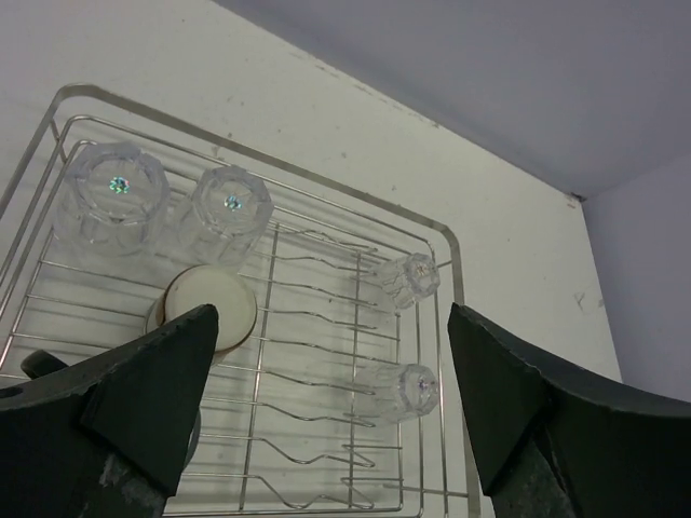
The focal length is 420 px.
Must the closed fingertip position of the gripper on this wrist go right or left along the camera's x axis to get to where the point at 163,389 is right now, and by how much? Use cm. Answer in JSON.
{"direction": "left", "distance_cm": 4.0}

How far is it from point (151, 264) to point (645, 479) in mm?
415

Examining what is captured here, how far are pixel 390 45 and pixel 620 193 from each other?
0.651 metres

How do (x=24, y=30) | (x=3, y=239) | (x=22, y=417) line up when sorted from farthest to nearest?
(x=24, y=30)
(x=3, y=239)
(x=22, y=417)

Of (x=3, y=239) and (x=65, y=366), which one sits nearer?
(x=65, y=366)

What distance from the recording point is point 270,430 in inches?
16.04

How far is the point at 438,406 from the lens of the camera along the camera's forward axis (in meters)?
0.534

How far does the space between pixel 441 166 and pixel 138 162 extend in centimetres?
51.4

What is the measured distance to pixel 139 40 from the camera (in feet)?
1.566

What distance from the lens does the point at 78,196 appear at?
29.0 cm

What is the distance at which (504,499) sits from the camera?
0.095 meters

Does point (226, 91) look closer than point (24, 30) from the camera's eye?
No

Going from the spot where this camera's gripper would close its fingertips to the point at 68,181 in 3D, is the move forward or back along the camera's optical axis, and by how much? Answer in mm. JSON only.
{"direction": "forward", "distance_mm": 139}

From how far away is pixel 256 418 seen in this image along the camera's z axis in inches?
15.94

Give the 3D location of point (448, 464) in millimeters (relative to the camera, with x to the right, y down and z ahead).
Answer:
(117, 247, 510)

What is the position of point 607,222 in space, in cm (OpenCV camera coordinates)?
(57.9, -9.0, 94.8)

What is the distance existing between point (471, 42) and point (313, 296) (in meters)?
0.455

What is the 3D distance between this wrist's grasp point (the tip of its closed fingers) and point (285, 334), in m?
0.314

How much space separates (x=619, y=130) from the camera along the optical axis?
2.556 feet

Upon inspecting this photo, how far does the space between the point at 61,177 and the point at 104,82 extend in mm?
173

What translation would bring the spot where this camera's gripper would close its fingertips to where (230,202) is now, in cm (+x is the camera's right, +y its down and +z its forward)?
(-9.2, -7.4, 19.8)

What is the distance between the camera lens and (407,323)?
0.553 meters

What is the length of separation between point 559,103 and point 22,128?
30.11 inches

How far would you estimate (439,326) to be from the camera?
582 millimetres

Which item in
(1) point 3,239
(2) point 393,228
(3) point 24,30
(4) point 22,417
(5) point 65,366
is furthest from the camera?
(2) point 393,228

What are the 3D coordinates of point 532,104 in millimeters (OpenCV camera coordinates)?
(316, -277, 732)

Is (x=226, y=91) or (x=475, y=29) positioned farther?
(x=475, y=29)
